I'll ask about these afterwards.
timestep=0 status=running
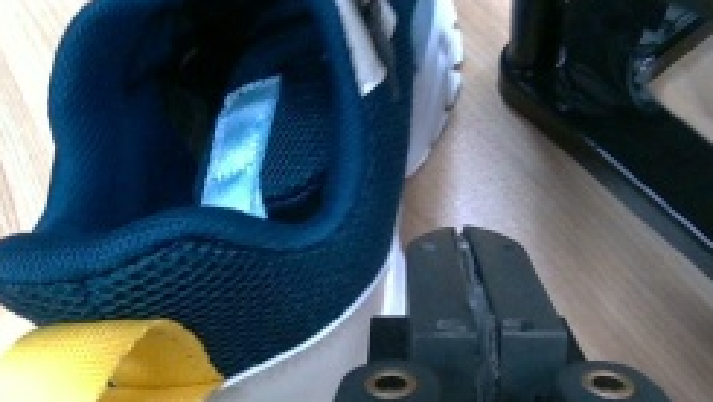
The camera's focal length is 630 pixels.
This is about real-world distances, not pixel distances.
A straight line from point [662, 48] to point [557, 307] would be 96 mm long.
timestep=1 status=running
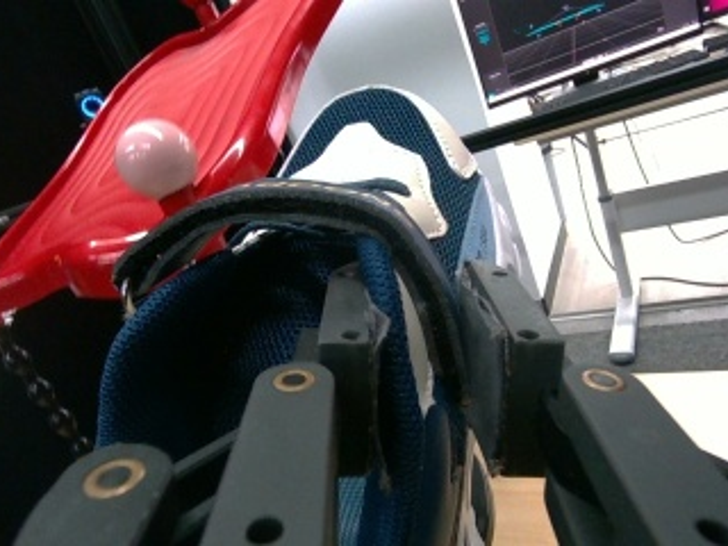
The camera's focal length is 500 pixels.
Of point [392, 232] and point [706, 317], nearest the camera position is point [392, 232].
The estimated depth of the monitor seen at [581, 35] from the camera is 1421 mm.
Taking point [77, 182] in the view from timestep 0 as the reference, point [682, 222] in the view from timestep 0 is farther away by 45 mm.
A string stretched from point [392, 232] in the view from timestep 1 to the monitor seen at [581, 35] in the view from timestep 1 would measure 1624 mm.
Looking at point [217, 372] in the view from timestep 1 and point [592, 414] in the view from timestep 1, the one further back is point [217, 372] in the view from timestep 1.
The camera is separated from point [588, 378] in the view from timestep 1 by 71 mm.
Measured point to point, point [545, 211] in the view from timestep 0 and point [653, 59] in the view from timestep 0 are 63 mm apart.
